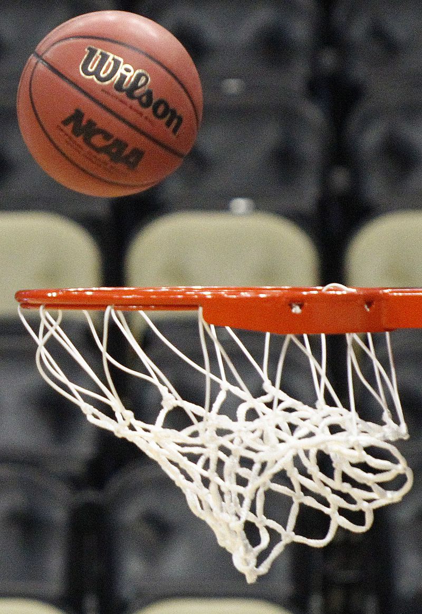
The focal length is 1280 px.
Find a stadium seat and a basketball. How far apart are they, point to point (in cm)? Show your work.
Stadium seat: pixel (221, 252), depth ≈ 261.6 cm
Basketball: pixel (109, 103), depth ≈ 175.5 cm
Offset across the image ≈ 23.3 cm
Depth offset = 261.6 − 175.5 = 86.1 cm
Total distance = √(offset across the image² + depth offset²) = √(23.3² + 86.1²) = 89.2 cm
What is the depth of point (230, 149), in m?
2.781
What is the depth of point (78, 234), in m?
2.620
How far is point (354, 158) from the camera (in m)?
2.794
